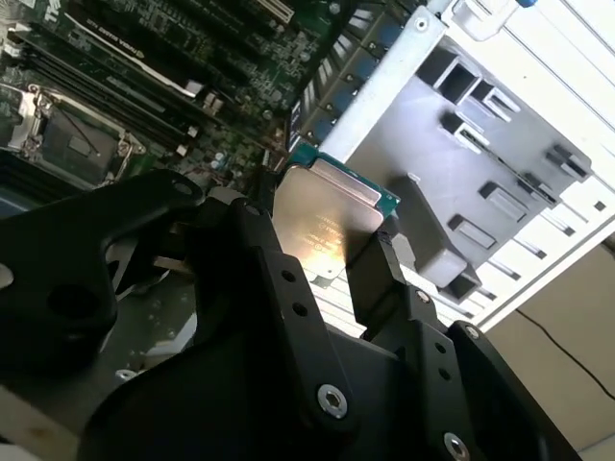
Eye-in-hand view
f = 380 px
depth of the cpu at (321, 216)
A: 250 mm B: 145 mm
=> B
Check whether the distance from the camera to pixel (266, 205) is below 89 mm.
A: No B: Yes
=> A
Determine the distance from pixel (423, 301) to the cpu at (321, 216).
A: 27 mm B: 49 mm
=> B
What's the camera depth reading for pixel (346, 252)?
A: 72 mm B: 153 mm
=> B
